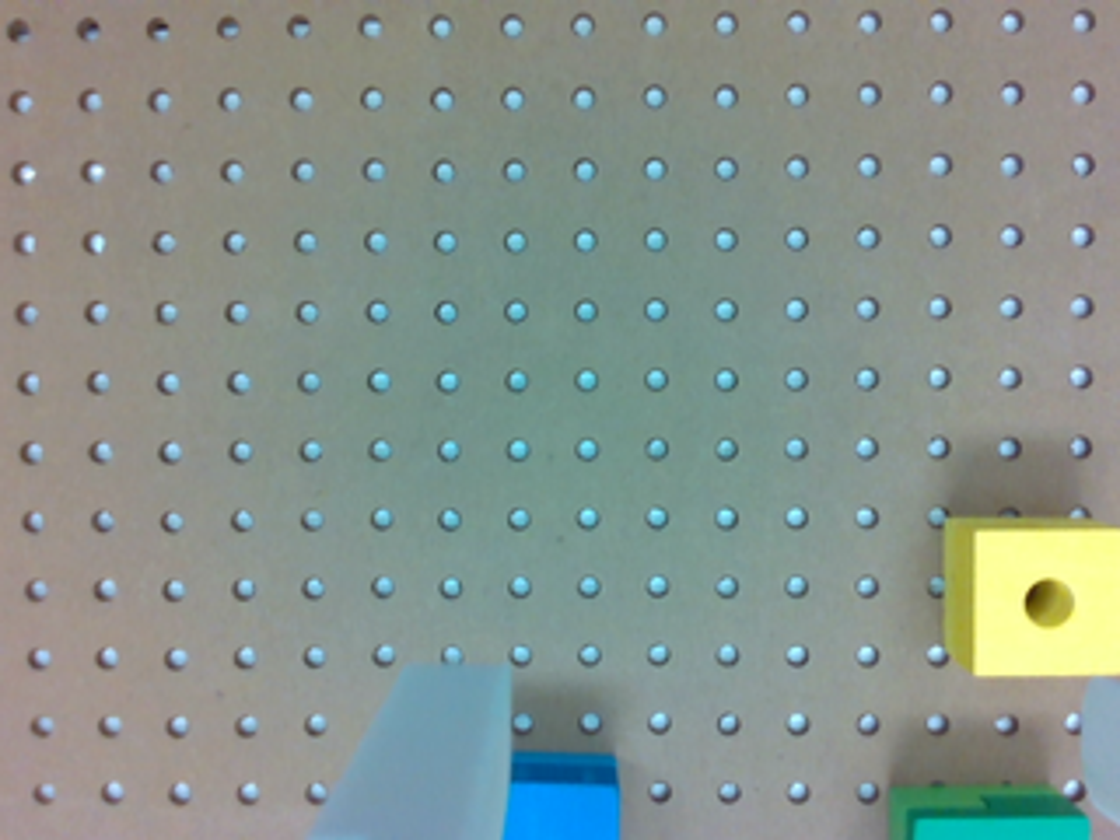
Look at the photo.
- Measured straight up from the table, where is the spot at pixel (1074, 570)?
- About 31mm
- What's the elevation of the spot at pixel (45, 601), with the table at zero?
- About 0mm
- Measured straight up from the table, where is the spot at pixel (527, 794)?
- About 30mm
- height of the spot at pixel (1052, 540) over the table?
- About 31mm
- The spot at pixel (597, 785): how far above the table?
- About 30mm
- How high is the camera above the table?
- About 391mm
